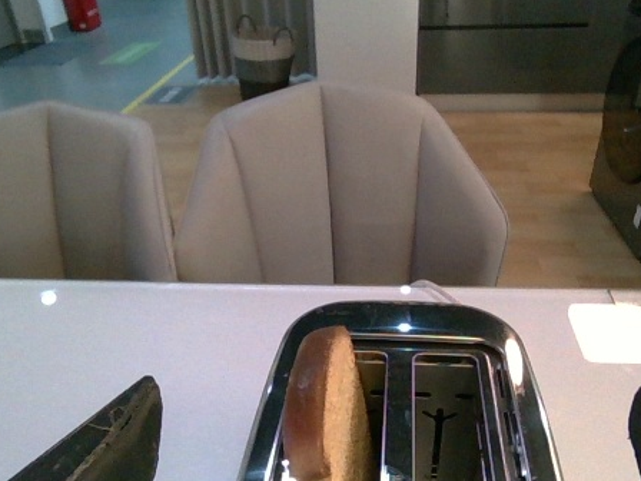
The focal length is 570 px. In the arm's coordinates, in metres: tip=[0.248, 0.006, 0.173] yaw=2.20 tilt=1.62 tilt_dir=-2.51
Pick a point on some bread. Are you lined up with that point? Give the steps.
Bread: pixel (326, 454)
Going straight down, the gripper lands: below the image
Error right in the image ≈ -0.020 m
Error up in the image ≈ 0.104 m
Image right, in the arm's axes = (cos(yaw), sin(yaw)) = (cos(2.20), sin(2.20)) = (-0.589, 0.808)
Image up, in the arm's axes = (-sin(yaw), cos(yaw)) = (-0.808, -0.589)
Move = error right · image right + error up · image up = -0.020 · (-0.589, 0.808) + 0.104 · (-0.808, -0.589) = (-0.072, -0.077) m
New position = tip + move = (0.248, 0.006) + (-0.072, -0.077) = (0.176, -0.071) m
Distance to move = √((-0.072)² + (-0.077)²) = 0.105 m
Lined up (within 0.02 m)? 0.105 ≥ 0.02, so no
